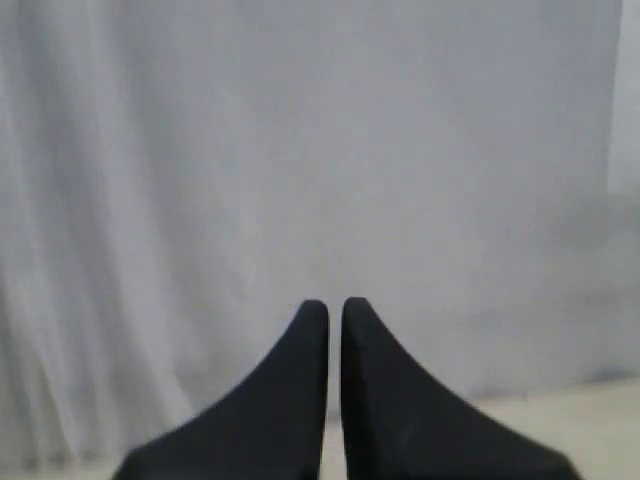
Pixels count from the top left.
how far away is the surface at (85, 182) from the camera in this shot
(in millimeters) No need to be exact.
586mm
What's the distance to the surface at (376, 133) from the camera position? (in millimeters) No need to be exact.
617mm
If I'm looking through this camera, how far away is the surface at (94, 151)? (in millimeters) No need to be exact.
579mm
camera to the surface at (548, 226) distance pls
(in millimeters) No need to be exact.
661mm
